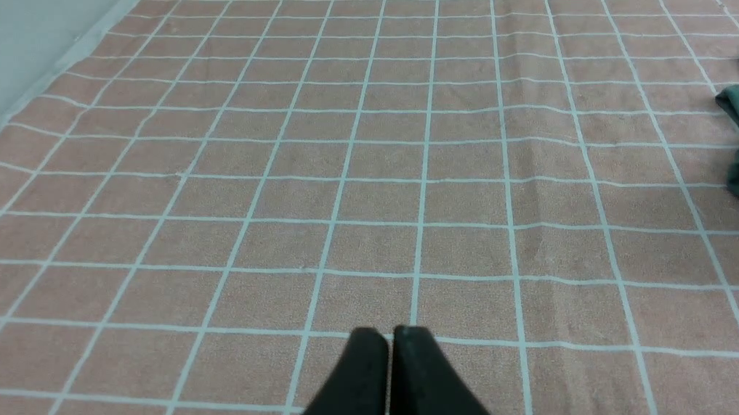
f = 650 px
distance from camera to pixel (128, 178) - 39.3 cm.
pixel (380, 211) vs pixel (436, 376) nearer - Pixel (436, 376).
camera range to pixel (476, 321) - 29.1 cm.
depth to pixel (27, 112) - 46.0 cm.
